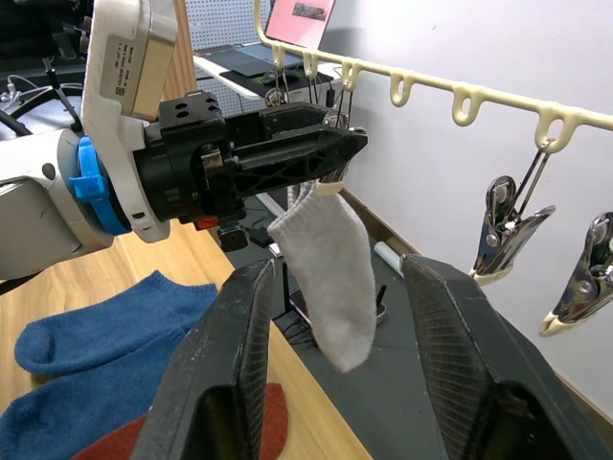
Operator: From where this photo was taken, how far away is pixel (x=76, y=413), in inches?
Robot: 11.6 in
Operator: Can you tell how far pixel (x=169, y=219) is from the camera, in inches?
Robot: 7.6 in
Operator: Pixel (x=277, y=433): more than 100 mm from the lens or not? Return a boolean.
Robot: True
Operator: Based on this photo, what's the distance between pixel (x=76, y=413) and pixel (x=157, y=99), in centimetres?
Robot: 27.2 cm
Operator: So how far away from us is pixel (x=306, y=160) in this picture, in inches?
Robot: 7.4 in
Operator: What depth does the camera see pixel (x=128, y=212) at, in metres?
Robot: 0.176 m
